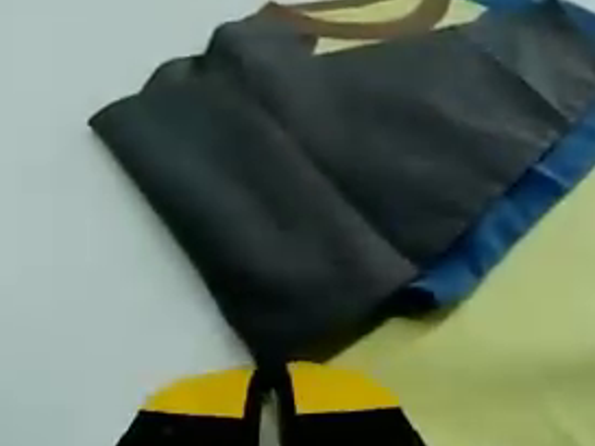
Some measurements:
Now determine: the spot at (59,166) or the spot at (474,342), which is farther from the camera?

The spot at (59,166), I'd say.

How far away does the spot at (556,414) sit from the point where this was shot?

The spot at (556,414) sits about 11.9 cm away.

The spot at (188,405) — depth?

Depth: 9.1 cm.

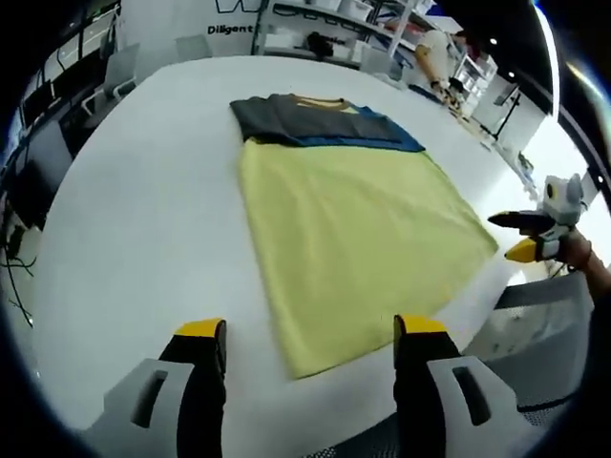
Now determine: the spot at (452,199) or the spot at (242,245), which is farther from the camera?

The spot at (452,199), I'd say.

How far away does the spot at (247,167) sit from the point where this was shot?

The spot at (247,167) sits about 20.4 cm away.

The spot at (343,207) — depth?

Depth: 20.3 cm.

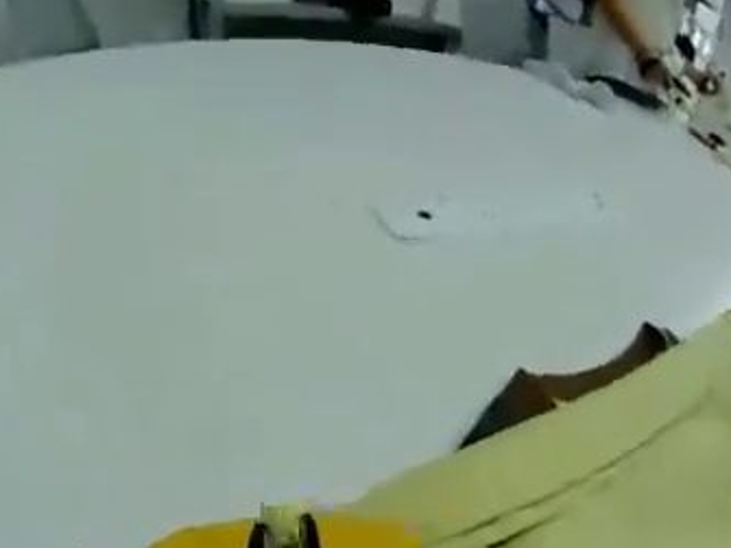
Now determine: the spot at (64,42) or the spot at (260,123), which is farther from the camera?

The spot at (64,42), I'd say.

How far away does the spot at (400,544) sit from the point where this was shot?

The spot at (400,544) sits about 9.0 cm away.

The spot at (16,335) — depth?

Depth: 16.2 cm.

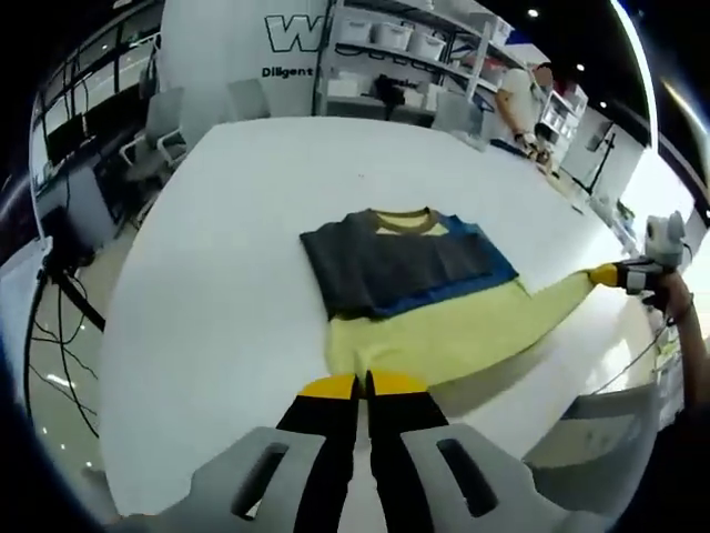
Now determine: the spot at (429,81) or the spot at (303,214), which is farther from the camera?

The spot at (429,81), I'd say.

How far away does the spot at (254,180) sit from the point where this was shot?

The spot at (254,180) sits about 44.3 cm away.

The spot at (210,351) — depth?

Depth: 20.9 cm.

